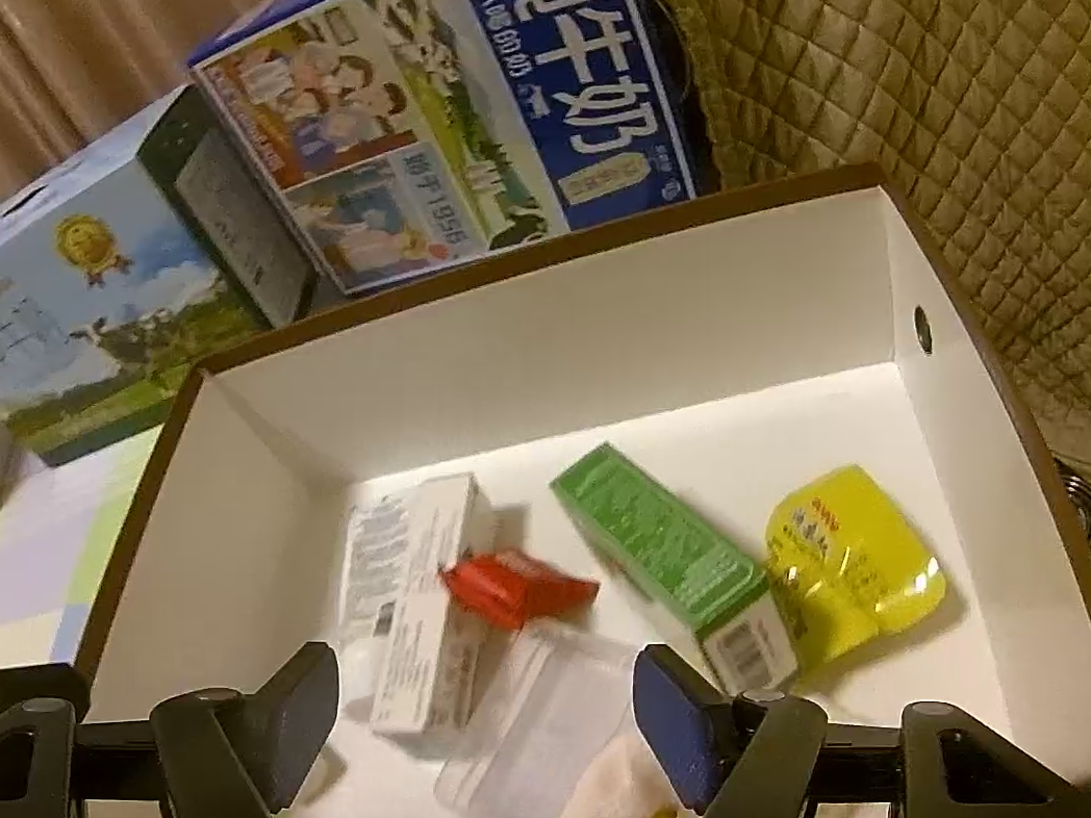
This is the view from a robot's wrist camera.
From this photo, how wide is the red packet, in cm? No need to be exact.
3
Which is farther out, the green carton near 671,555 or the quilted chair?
quilted chair
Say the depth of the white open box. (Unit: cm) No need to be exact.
35
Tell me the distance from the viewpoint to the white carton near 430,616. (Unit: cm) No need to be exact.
32
